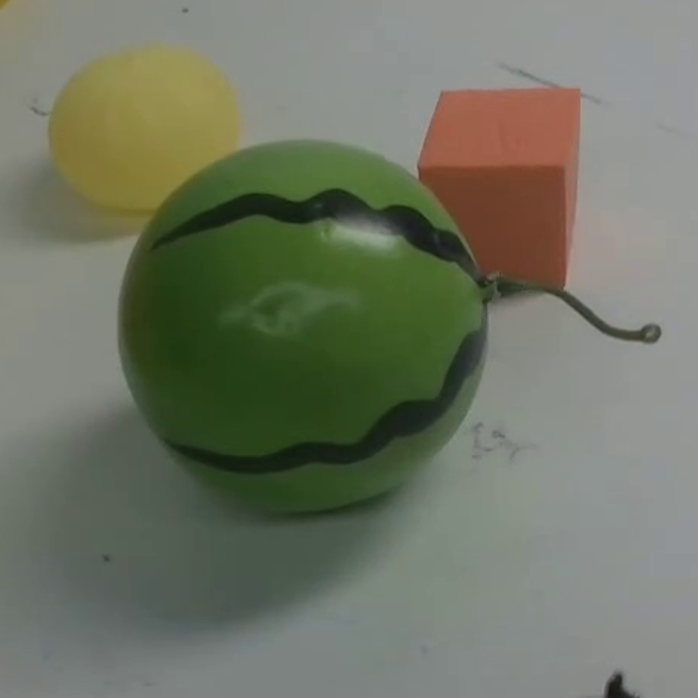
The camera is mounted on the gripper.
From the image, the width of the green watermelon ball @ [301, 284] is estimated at 7.1 centimetres.
